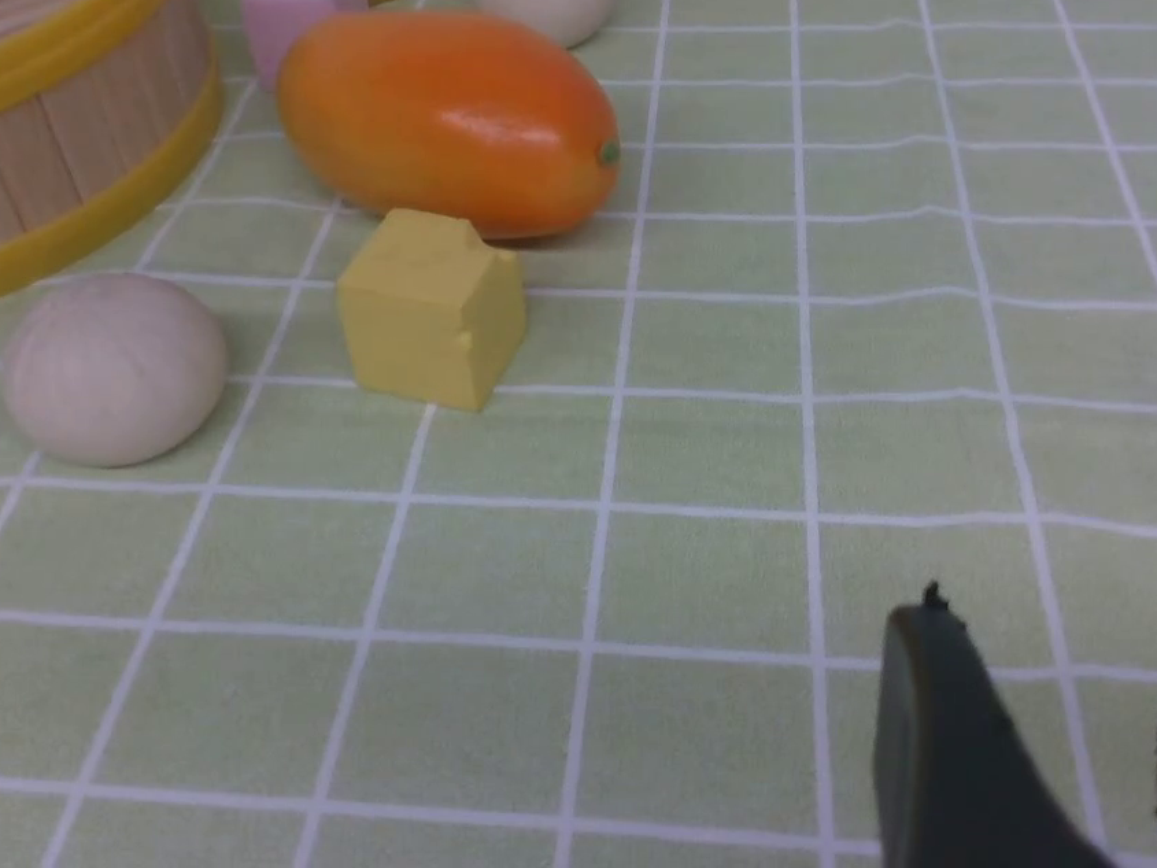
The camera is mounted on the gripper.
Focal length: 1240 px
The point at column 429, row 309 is 3.3 centimetres above the table.
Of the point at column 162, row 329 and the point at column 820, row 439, the point at column 162, row 329 is higher.
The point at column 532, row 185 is 3.0 centimetres above the table.
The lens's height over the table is 22.1 centimetres.
